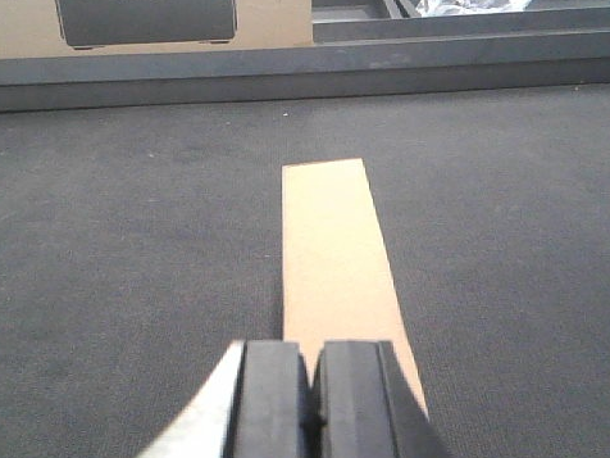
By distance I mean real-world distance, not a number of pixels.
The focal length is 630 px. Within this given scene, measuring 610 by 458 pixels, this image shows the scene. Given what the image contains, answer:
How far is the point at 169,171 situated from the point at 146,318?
0.272 m

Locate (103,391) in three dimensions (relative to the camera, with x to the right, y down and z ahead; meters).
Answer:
(-0.144, 0.116, 0.459)

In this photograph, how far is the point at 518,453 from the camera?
404 millimetres

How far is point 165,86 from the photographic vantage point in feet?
3.033

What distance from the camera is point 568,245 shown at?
23.29 inches

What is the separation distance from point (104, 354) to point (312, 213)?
0.213 metres

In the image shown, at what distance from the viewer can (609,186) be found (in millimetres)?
682

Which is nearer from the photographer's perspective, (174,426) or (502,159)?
(174,426)

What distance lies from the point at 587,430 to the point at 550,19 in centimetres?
92.0

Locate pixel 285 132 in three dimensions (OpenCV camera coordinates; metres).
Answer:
(-0.026, -0.128, 0.836)

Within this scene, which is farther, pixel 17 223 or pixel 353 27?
pixel 353 27

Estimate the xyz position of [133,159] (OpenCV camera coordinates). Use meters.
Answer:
(-0.213, -0.086, 0.784)

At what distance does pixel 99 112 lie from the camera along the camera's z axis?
930 millimetres

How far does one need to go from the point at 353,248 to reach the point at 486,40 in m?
0.644

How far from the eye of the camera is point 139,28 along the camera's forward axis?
2.969ft

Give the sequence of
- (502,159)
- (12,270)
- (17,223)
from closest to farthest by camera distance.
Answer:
1. (12,270)
2. (17,223)
3. (502,159)

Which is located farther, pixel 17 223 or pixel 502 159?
pixel 502 159

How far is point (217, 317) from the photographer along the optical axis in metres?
0.521

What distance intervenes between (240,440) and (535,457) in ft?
1.187

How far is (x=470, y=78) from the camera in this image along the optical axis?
0.938 metres

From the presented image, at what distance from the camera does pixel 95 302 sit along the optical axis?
546 millimetres

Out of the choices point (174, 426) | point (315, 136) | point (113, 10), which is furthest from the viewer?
point (113, 10)

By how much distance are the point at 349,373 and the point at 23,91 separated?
945 mm
